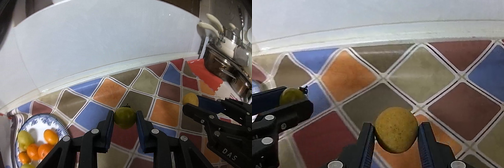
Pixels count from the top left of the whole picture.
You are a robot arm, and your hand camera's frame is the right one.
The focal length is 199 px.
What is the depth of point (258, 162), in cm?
7.6
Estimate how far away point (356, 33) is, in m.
0.289
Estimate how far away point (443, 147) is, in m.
0.092
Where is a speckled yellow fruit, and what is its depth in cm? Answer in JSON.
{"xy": [395, 134], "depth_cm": 11.1}
